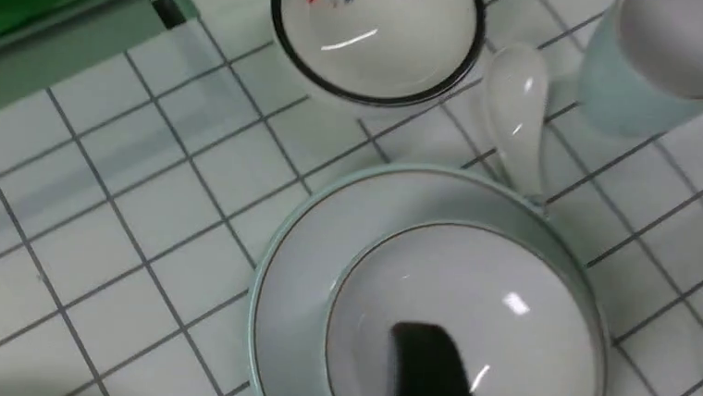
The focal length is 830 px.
Q: Checking: how far is the point at [556, 217] from my camera right now in centimetres? Answer in a sentence.
A: I'd say 47.7 cm.
Q: Say the depth of the point at [265, 293]. In centimetres, please. Answer in a sentence.
A: That's 41.1 cm.
Q: How far does the camera sit from the point at [80, 349] in centimetres? Answer in a sentence.
A: I'd say 40.0 cm.
Q: I want to know how far the point at [162, 204] is from the camera. In centimetres, please. Tell me briefly.
A: Roughly 43.3 cm from the viewpoint.
Q: Depth of the point at [337, 228] from the viewer in centimetres? Answer in a sentence.
A: That's 43.3 cm.
